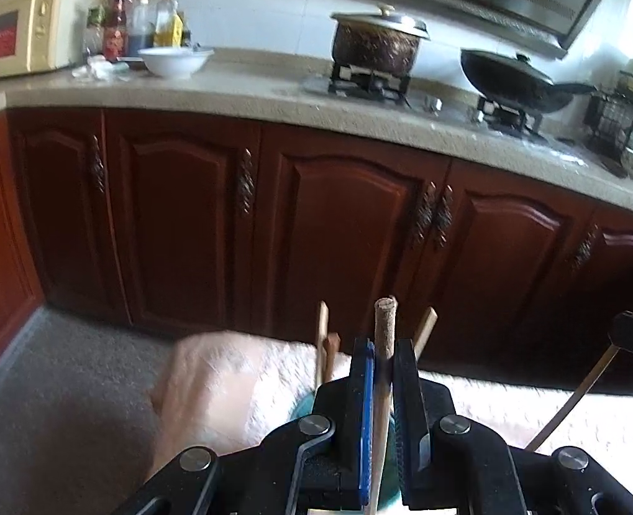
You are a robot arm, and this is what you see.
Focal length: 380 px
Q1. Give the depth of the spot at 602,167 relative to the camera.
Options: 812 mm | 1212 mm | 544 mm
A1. 812 mm

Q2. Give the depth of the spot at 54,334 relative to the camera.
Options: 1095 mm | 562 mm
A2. 1095 mm

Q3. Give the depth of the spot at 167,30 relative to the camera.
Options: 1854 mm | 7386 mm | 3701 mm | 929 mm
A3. 929 mm

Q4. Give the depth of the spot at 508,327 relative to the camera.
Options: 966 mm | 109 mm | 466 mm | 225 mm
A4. 966 mm

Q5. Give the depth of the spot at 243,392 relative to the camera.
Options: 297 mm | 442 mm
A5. 442 mm

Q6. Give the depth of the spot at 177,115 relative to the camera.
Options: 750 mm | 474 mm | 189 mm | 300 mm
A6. 750 mm

